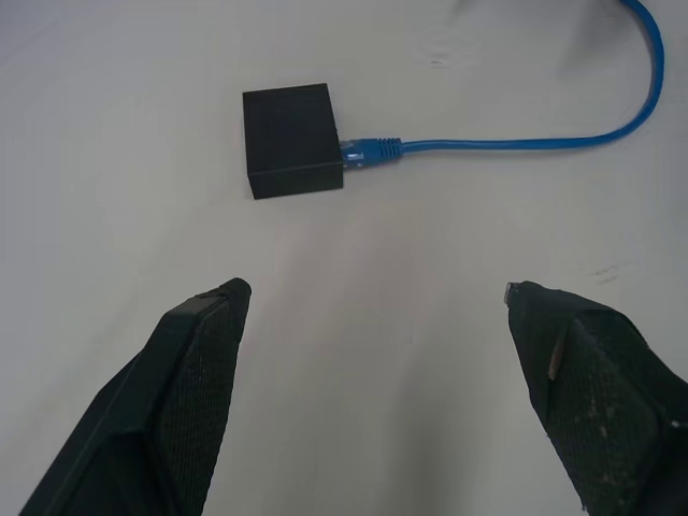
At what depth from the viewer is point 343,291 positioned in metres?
0.180

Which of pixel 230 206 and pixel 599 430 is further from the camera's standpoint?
pixel 230 206

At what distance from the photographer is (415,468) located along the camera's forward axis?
14.5 centimetres

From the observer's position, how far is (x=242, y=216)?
0.652ft

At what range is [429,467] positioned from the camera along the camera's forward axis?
14.4 cm

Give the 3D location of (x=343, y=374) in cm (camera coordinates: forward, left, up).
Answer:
(16.0, 0.0, -4.4)

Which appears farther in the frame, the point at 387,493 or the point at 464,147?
the point at 464,147

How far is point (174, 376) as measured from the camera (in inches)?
2.48

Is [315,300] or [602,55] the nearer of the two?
[315,300]

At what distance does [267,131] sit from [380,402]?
0.132 m

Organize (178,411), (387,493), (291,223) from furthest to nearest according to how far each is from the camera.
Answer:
1. (291,223)
2. (387,493)
3. (178,411)

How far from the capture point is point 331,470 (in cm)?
14.0

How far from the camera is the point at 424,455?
0.480ft

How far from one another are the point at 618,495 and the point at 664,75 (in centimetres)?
26.3

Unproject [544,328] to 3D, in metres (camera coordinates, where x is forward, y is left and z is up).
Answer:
(0.082, -0.039, -0.013)

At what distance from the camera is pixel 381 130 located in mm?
220

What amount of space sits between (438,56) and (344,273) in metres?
0.151

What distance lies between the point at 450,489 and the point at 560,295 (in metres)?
0.089

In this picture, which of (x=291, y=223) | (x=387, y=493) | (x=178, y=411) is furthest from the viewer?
(x=291, y=223)

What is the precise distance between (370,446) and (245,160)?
0.145 metres

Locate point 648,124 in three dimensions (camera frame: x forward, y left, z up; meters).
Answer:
(0.220, -0.160, 0.071)

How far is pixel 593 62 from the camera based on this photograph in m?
0.245

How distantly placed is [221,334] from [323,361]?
8.4cm
